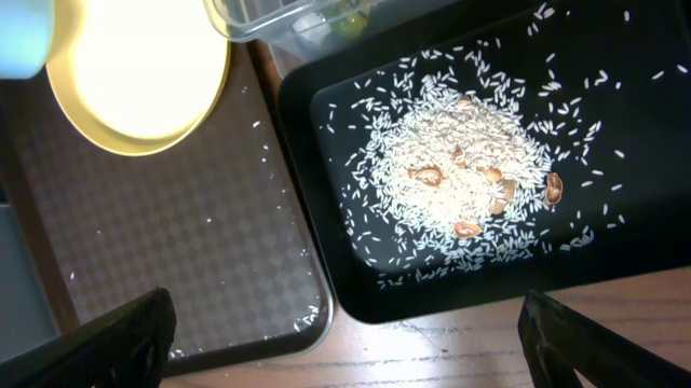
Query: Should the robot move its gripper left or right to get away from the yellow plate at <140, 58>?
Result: right
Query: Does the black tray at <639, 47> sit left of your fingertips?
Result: Nope.
